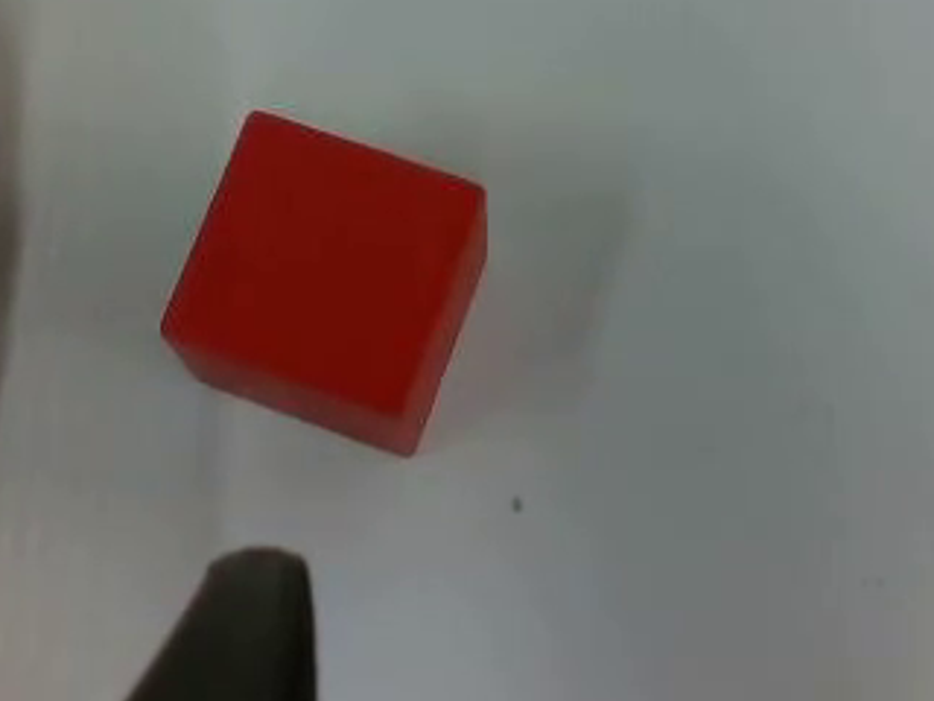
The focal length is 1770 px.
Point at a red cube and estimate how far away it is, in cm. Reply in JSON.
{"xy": [325, 287], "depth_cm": 33.5}
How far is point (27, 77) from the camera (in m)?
0.405
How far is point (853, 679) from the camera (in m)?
0.355
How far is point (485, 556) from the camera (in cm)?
36.5
